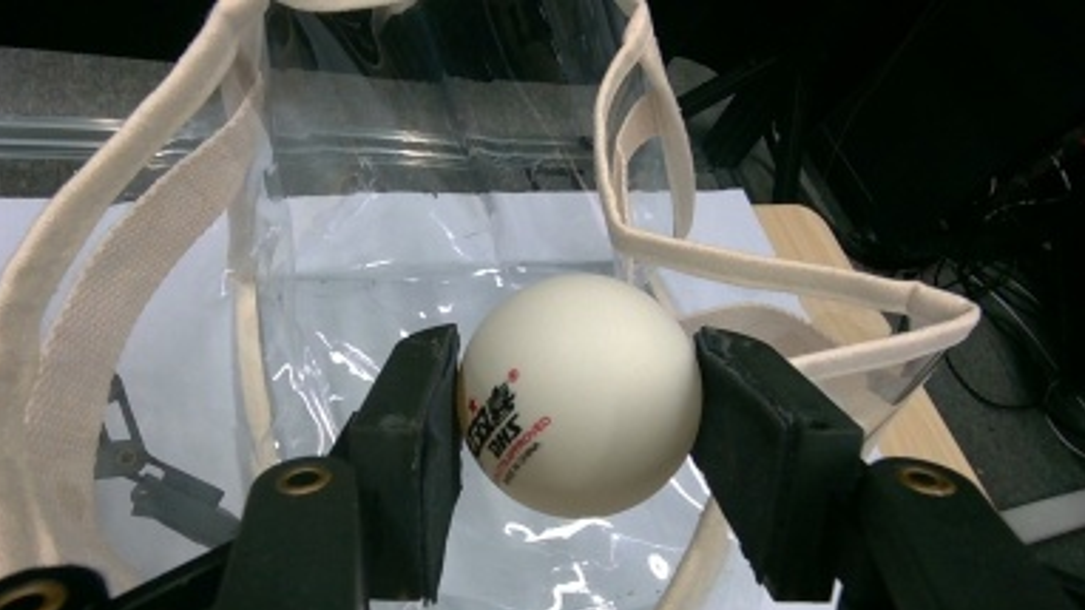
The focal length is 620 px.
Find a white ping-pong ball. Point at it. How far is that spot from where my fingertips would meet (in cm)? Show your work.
Where the fingertips would meet: at (576, 375), depth: about 11.2 cm
White ping-pong ball: at (580, 392), depth: about 8.2 cm
Forward = object depth - fingertip depth = 8.2 - 11.2 = -3.0 cm
Right of the fingertips: about -0.2 cm
Down from the fingertips: about 0.1 cm
Total distance = sqrt(forward^2 + right^2 + down^2) = sqrt((-3.0)^2 + (-0.2)^2 + 0.1^2) = 3.0 cm
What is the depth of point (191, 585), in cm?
6.3
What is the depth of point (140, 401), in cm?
27.4
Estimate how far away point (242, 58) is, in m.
0.149
